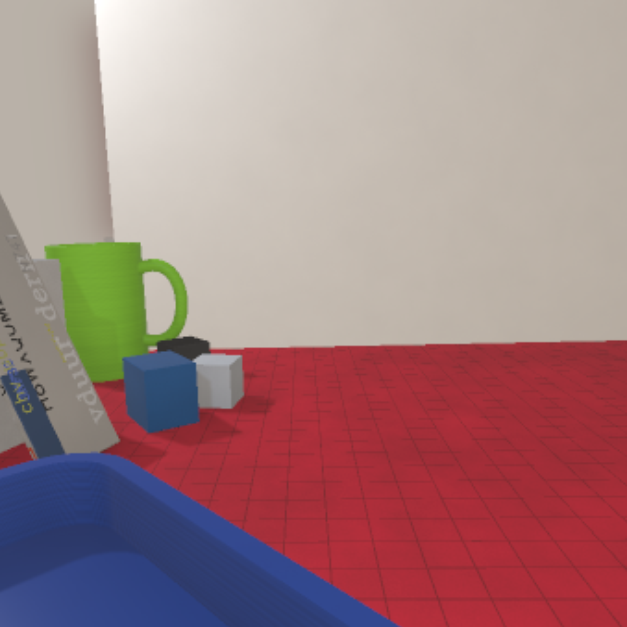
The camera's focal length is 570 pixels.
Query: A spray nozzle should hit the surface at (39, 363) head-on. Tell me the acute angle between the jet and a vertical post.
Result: about 63 deg
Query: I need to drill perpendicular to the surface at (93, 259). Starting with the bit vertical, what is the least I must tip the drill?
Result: about 90 deg
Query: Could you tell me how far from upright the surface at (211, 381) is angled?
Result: about 0 deg
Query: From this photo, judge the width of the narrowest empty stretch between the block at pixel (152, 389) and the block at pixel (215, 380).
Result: about 7mm
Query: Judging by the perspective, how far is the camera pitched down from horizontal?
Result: about 9 deg
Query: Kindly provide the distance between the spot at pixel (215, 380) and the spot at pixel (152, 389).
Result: about 51mm
